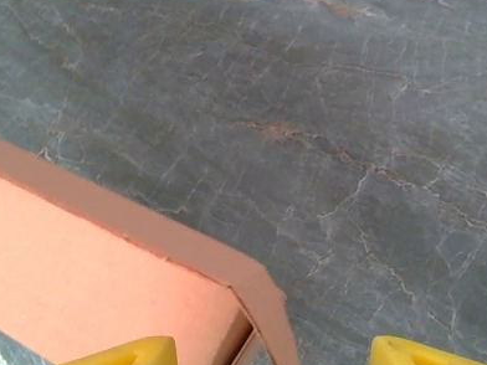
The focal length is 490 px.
**How much should the hand move in the plane perpendicular to the gripper's axis to point right at the paper box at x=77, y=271? Reply in plain English.**
The gripper is lined up with the paper box once it moves 4.8 cm to the left and 0.0 cm up.

**Advance the TCP 5.3 cm along its approach direction: would it remain short of the paper box? Reply YES or NO.**
NO

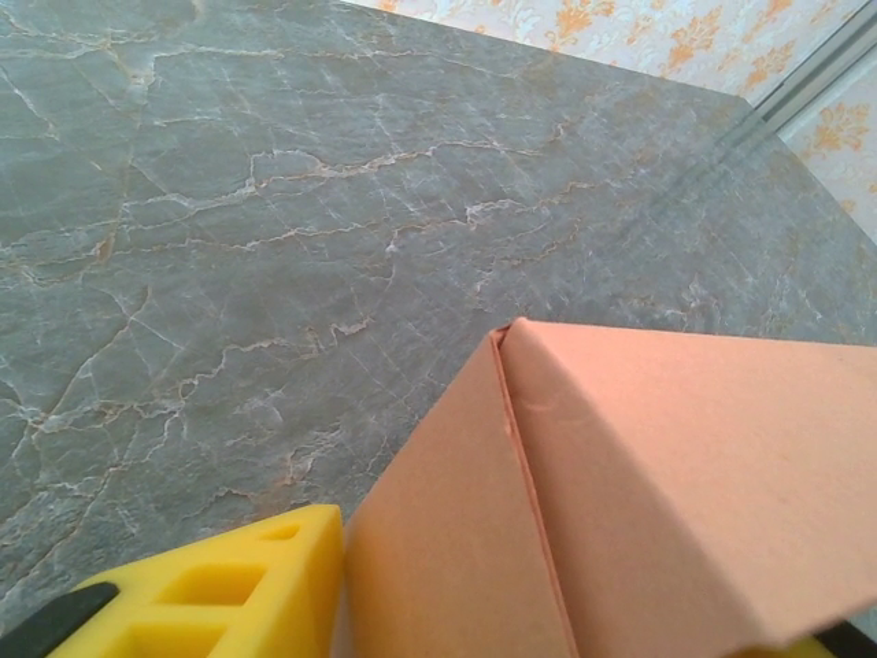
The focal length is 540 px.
**How much should the hand move in the plane perpendicular to the gripper's axis to point right at the paper box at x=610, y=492? Reply in plain English.**
The gripper is lined up with the paper box once it moves 1.7 cm to the right and 3.5 cm up.

